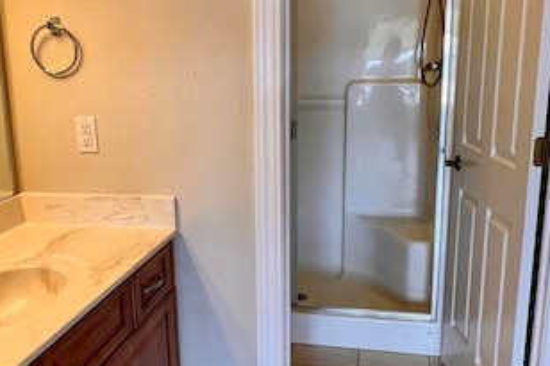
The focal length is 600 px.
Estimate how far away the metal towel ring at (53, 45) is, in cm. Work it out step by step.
Opposite edges: (56, 16), (56, 81)
Real span ~ 19.5 cm
Span in pixels = 81 - 16 = 65 px
Depth = focal length * real span / span in pixels = 600 * 19.5 / 65 = 180.0 cm
